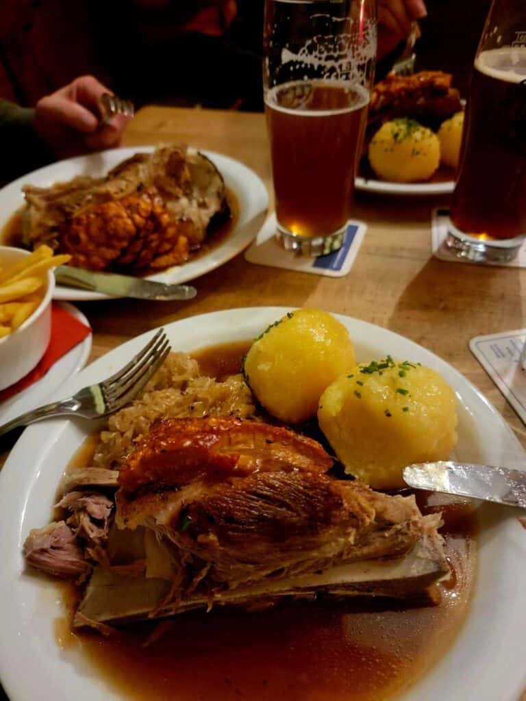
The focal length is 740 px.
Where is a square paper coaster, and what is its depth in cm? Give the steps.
Location: (301, 262)
Edges: (246, 252), (357, 252)
Size in pixels = 357 − 246 = 111 px
Actual size ≈ 9.4 cm
Distance = focal length × actual size ÷ size in pixels = 740 × 9.4 ÷ 111 = 62.7 cm
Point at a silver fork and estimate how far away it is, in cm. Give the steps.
Location: (407, 55)
Edges: (401, 75), (416, 22)
Size in pixels = √((416 − 401)² + (75 − 22)²) = 55 px
Actual size ≈ 6.4 cm
Distance = focal length × actual size ÷ size in pixels = 740 × 6.4 ÷ 55 = 86.1 cm
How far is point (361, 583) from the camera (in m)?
0.396
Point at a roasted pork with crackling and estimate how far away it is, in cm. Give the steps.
Location: (247, 526)
Edges: (27, 551), (437, 526)
Size in pixels = √((437 − 27)² + (551 − 526)²) = 411 px
Actual size ≈ 21.6 cm
Distance = focal length × actual size ÷ size in pixels = 740 × 21.6 ÷ 411 = 38.9 cm
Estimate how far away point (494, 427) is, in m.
0.440
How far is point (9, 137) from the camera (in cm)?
83.1
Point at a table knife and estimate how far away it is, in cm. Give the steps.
Location: (122, 285)
Edges: (55, 274), (195, 294)
Size in pixels = √((195 − 55)² + (294 − 274)²) = 141 px
Actual size ≈ 10.8 cm
Distance = focal length × actual size ÷ size in pixels = 740 × 10.8 ÷ 141 = 56.7 cm
